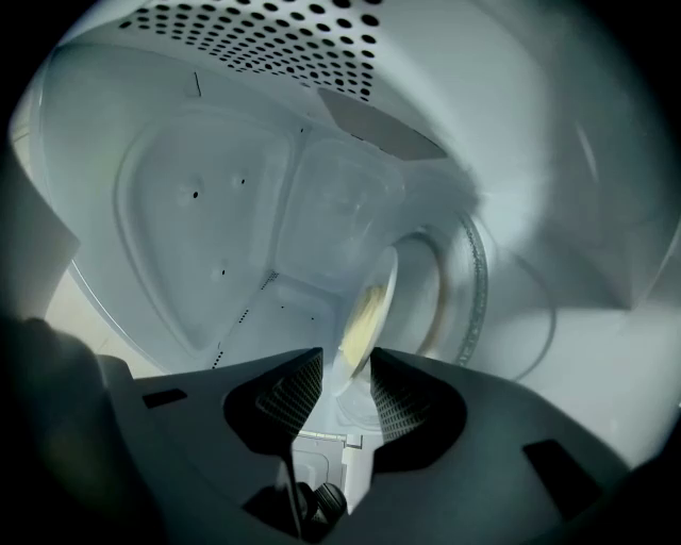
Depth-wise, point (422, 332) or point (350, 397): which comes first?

Point (422, 332)

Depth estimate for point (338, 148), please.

Approx. 18.5 centimeters

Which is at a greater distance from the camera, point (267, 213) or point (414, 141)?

Point (267, 213)

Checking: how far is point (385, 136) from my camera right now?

Approx. 9.6 centimeters

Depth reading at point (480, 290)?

Approx. 7.0 centimeters

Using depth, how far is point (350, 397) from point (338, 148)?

Approx. 31.0 centimeters

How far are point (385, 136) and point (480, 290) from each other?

Approx. 12.1 centimeters

